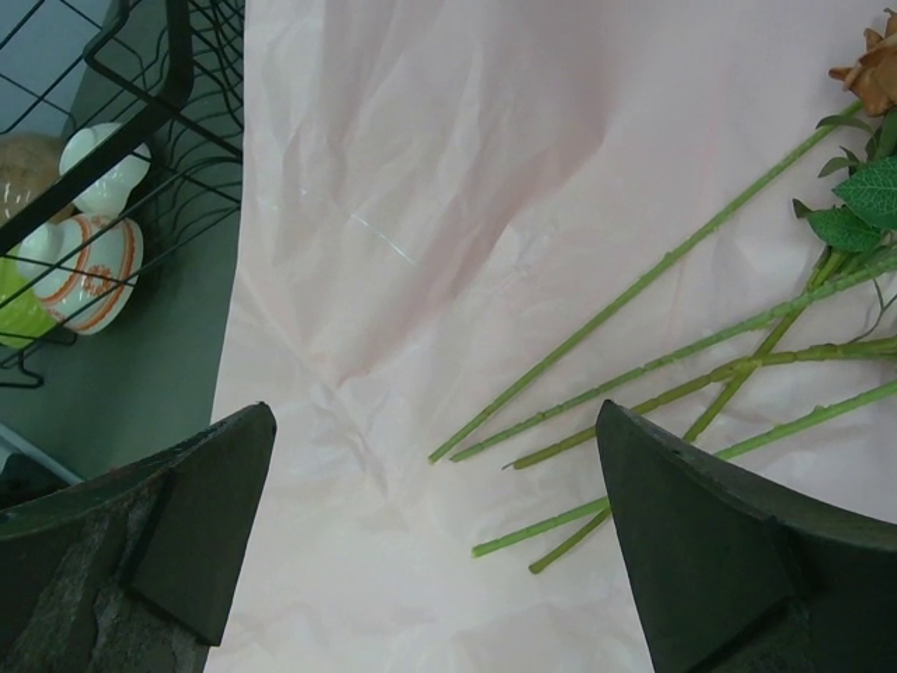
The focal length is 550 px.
Question: Would pulling the white vase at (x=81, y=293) to the right bring it closer to the centre of the photo?
Answer: yes

Question: Pushed sideways the short way to the frame's border, which border does the white vase hit, left or right?
Answer: left

